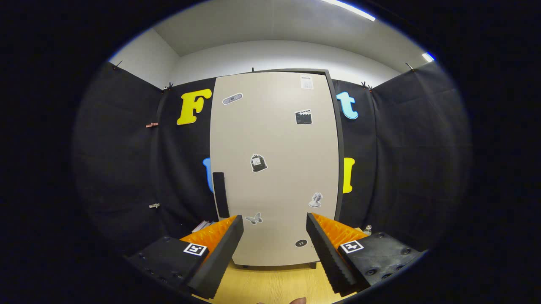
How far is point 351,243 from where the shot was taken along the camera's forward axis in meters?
0.064

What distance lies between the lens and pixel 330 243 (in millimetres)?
77

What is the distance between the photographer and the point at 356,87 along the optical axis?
858mm
